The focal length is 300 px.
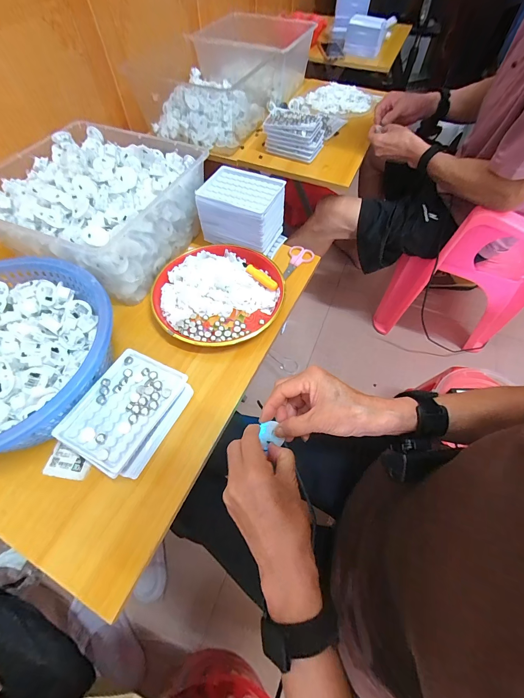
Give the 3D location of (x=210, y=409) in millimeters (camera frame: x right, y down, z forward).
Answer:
(-73, 85, 424)

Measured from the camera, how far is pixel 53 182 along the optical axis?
46.6 centimetres

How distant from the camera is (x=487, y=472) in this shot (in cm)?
21.4

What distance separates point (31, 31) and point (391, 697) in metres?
1.098

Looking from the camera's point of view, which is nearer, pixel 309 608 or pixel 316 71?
pixel 309 608

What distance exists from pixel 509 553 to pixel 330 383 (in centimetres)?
17.3

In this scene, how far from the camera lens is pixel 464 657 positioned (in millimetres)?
170

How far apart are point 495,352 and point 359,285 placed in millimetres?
546

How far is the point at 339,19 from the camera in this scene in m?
1.087

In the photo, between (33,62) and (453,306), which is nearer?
(33,62)

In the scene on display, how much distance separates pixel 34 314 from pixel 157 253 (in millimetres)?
202

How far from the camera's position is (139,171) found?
0.481 m

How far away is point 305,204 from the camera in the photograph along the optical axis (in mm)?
1271

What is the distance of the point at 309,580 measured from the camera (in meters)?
0.235

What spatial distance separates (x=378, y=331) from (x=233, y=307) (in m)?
0.740

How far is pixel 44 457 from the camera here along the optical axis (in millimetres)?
387

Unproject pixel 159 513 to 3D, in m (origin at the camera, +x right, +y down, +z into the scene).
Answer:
(-0.123, 0.197, 0.364)

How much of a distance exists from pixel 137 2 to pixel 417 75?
6.925ft

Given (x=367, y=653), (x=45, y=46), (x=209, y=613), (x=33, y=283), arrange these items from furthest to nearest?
(x=209, y=613) → (x=45, y=46) → (x=33, y=283) → (x=367, y=653)

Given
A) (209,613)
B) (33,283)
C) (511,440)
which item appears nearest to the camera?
(511,440)

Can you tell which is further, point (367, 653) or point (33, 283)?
point (33, 283)

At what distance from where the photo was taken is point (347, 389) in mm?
303

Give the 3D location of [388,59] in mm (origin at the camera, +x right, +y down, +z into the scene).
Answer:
(570, -1309, 1289)
